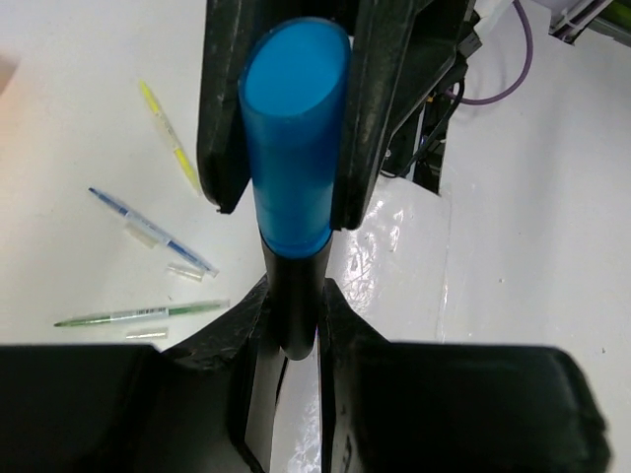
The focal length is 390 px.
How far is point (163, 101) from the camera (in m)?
0.415
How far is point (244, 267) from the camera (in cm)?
38.2
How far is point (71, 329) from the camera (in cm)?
33.0
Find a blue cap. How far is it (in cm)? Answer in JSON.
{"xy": [292, 84], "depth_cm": 5.8}
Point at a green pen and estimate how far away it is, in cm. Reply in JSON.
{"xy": [159, 312], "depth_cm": 34.8}
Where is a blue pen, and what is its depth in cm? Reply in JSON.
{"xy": [136, 221], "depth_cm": 36.9}
